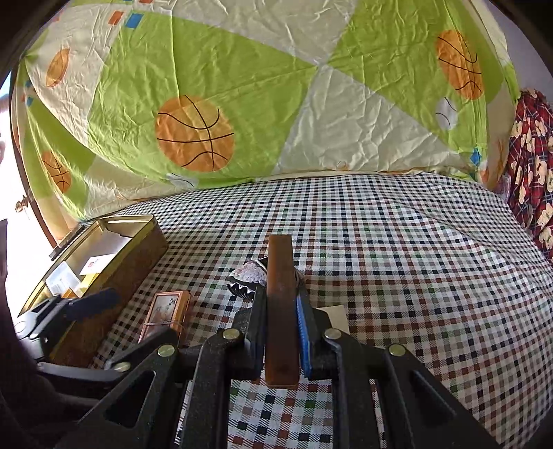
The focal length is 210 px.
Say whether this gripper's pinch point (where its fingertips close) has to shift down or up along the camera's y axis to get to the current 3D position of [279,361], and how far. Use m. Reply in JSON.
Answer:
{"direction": "down", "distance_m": 0.019}

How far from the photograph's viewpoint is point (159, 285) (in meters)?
0.22

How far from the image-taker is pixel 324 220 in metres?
0.28

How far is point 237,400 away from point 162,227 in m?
0.31

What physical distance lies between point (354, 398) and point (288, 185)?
1.189 feet

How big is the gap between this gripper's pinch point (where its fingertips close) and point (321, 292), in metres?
0.07

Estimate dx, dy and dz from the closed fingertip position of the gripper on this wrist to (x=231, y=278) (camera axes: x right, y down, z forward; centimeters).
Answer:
(-4.3, -0.1, 5.2)

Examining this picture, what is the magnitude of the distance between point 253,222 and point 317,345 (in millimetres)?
236

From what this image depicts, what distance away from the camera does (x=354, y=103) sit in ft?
0.93

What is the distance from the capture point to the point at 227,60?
24.7cm

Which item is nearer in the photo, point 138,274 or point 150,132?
point 138,274

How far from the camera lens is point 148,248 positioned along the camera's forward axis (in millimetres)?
239

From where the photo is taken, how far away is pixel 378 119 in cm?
29.5

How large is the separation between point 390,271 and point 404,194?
17.4 centimetres

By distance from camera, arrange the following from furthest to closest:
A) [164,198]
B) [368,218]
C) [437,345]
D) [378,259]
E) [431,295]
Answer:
[164,198]
[368,218]
[378,259]
[431,295]
[437,345]

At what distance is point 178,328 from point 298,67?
1.247 feet

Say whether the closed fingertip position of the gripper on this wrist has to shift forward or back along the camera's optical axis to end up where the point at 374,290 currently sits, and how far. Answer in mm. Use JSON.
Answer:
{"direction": "forward", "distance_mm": 45}

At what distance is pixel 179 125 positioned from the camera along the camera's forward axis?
314 mm

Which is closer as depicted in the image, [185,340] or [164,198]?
[185,340]

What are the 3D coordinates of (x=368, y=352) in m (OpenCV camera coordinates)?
(0.035, 0.045, 0.070)

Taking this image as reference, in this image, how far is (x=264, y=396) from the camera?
115 mm

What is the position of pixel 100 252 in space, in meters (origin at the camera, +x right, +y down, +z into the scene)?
(-0.319, 0.026, 0.279)

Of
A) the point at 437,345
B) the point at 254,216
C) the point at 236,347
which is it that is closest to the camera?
the point at 236,347

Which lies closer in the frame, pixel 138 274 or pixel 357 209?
pixel 138 274

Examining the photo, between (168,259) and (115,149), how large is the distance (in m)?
0.32

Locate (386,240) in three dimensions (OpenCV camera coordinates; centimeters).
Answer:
(12.4, 0.3, 22.3)

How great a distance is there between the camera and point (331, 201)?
308 mm
